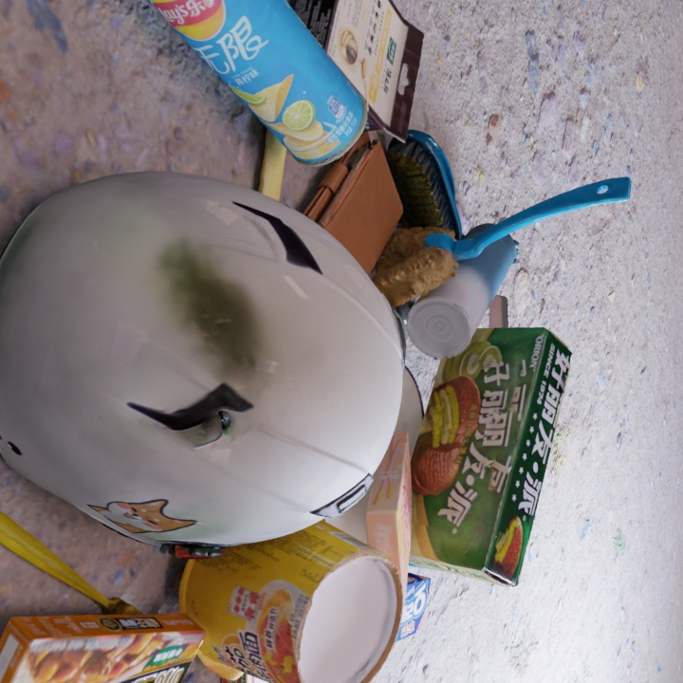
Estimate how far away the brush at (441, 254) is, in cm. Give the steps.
Edges: (380, 292), (627, 176)
Real span across the view ≈ 23.7 cm
Apparent span = √((627 - 380)² + (292 - 176)²) = 273 px
Focal length ≈ 870 px
Distance from the camera = focal length × real span / apparent span = 870 × 23.7 / 273 = 75.5 cm
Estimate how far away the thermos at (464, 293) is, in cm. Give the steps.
Edges: (411, 341), (517, 243)
Real span across the view ≈ 14.9 cm
Apparent span = √((517 - 411)² + (341 - 243)²) = 144 px
Distance from the camera = focal length × real span / apparent span = 870 × 14.9 / 144 = 90.0 cm
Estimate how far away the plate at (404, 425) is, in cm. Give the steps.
Edges: (419, 387), (345, 532)
Real span across the view ≈ 15.1 cm
Apparent span = √((419 - 345)² + (532 - 387)²) = 163 px
Distance from the camera = focal length × real span / apparent span = 870 × 15.1 / 163 = 80.6 cm
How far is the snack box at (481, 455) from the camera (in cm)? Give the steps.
Edges: (512, 327), (452, 572)
Real span across the view ≈ 24.2 cm
Apparent span = √((512 - 452)² + (572 - 327)²) = 252 px
Distance from the camera = focal length × real span / apparent span = 870 × 24.2 / 252 = 83.5 cm
